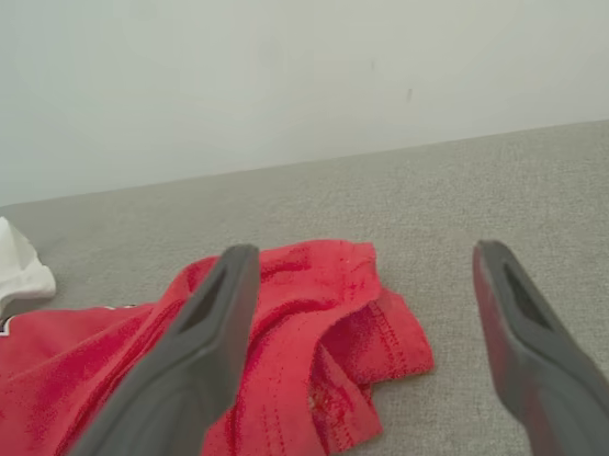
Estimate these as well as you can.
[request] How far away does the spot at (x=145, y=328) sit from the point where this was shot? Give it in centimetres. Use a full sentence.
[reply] In this image, the depth of the spot at (x=145, y=328) is roughly 21.0 centimetres.
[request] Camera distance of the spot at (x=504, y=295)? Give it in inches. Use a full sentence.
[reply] In this image, the depth of the spot at (x=504, y=295) is roughly 3.6 inches.
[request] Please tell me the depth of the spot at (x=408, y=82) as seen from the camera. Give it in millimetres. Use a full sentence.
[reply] The spot at (x=408, y=82) appears at a camera distance of 567 millimetres.
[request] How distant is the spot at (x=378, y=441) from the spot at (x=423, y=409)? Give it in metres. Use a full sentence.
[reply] As the crow flies, the spot at (x=423, y=409) to the spot at (x=378, y=441) is 0.021 metres.
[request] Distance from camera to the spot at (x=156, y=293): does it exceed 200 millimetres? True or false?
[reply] true
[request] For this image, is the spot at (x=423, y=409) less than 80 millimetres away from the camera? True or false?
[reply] false
